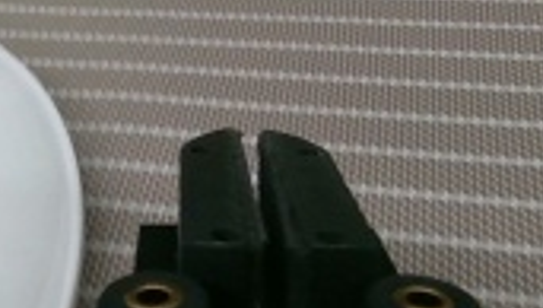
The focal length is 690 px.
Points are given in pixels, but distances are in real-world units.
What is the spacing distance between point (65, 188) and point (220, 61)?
0.071 meters

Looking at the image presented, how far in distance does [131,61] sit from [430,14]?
0.093 m

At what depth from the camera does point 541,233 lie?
0.167 m

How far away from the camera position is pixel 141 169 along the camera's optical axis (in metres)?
0.184

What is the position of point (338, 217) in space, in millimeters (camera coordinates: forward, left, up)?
(83, -7, -7)

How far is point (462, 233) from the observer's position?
0.168 meters

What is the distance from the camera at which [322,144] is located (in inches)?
7.35

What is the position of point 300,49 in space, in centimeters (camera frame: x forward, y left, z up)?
(21.1, -0.8, 3.2)

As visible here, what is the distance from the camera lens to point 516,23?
0.696 feet

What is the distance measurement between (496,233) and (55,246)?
10.2 centimetres

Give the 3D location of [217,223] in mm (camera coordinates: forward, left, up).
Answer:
(81, 7, -8)

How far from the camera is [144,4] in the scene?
230 millimetres

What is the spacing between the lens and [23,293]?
15.1 centimetres

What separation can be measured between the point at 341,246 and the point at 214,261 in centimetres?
1.4

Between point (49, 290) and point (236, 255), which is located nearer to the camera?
point (236, 255)

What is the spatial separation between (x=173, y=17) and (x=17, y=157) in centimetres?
7.6

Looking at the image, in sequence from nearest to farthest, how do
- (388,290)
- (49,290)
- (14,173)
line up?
(388,290) → (49,290) → (14,173)

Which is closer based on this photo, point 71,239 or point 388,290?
point 388,290

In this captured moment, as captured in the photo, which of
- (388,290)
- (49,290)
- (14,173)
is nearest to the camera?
(388,290)

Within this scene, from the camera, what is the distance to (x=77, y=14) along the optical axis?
22.9cm

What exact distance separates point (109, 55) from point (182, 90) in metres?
0.030

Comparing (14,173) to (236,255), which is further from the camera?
(14,173)

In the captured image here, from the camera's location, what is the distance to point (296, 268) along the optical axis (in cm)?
7.6
